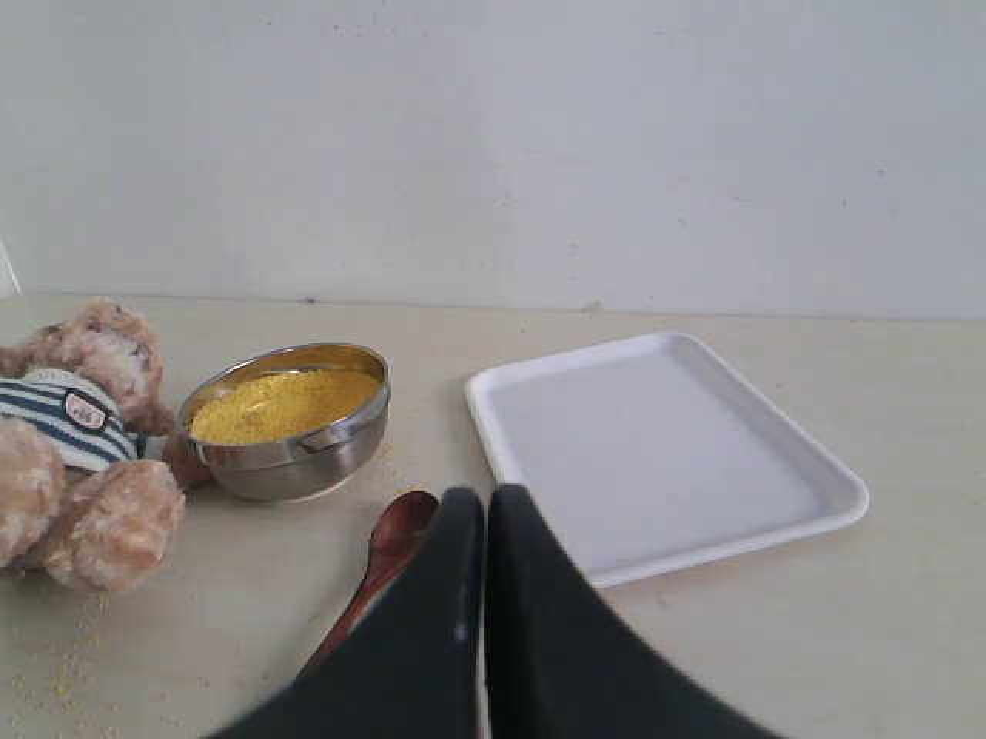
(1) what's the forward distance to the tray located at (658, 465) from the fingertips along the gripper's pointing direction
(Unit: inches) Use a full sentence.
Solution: To be level with the tray located at (658, 465), the gripper must still advance 12.9 in.
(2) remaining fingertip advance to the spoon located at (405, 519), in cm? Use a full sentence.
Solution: The forward distance from the fingertips along the approach axis to the spoon located at (405, 519) is 29.6 cm.
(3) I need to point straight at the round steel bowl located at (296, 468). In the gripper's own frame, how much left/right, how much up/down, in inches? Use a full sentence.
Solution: Aligning the claw with the round steel bowl located at (296, 468) in the gripper frame takes 4.5 in left and 6.5 in down.
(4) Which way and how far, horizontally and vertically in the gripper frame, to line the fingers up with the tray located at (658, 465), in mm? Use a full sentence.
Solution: The in-plane displacement from the gripper axis to the tray located at (658, 465) amounts to 112 mm right and 176 mm down.
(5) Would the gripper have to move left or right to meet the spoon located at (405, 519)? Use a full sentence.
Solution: Measured against the claw, the spoon located at (405, 519) lies left.
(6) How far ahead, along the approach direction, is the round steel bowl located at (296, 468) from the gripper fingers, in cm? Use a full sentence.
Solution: Along the gripper's pointing direction, the round steel bowl located at (296, 468) lies ahead of the fingertips by 30.5 cm.
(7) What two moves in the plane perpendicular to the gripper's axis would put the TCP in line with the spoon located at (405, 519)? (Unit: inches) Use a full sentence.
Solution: Aligning the claw with the spoon located at (405, 519) in the gripper's frame takes 1.9 in left and 7.7 in down.
